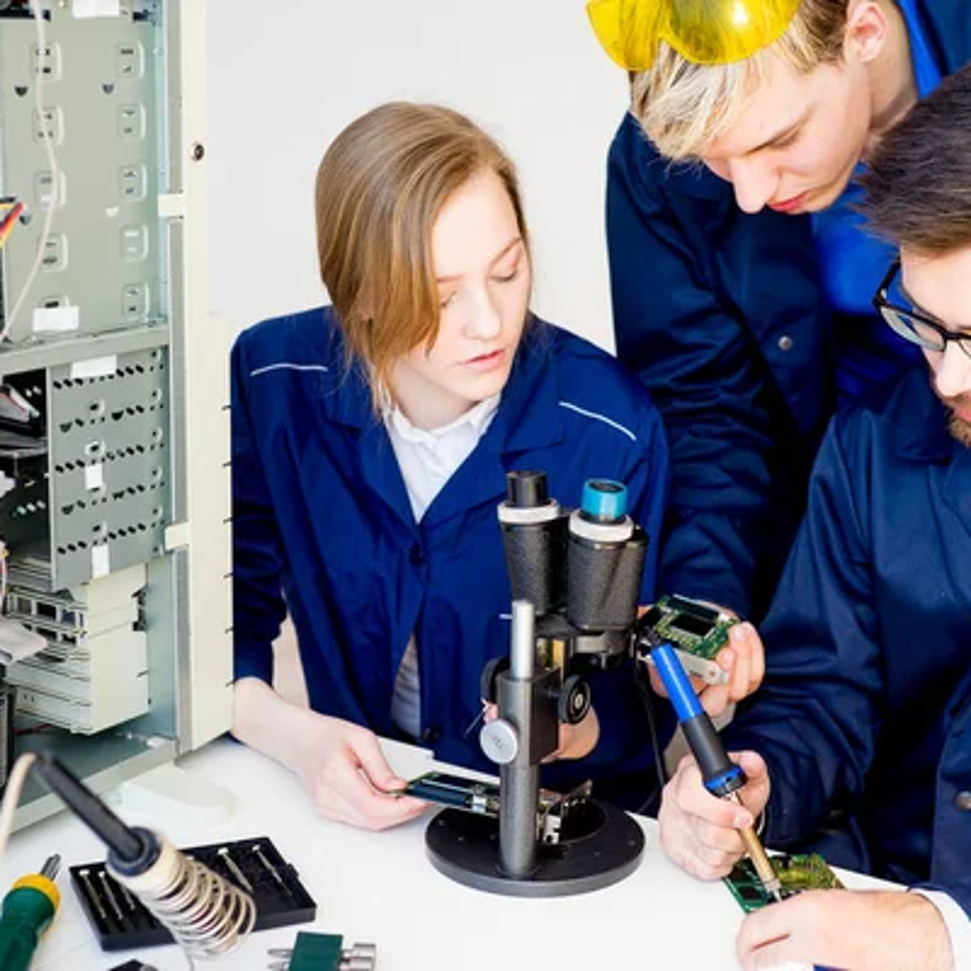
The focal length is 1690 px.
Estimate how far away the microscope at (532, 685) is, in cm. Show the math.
Edges: (532, 470), (529, 897)
Real span: about 35.7 cm
Apparent span = sqrt((532 - 529)^2 + (897 - 470)^2) = 427 px
Depth = focal length * real span / apparent span = 1690 * 35.7 / 427 = 141.3 cm
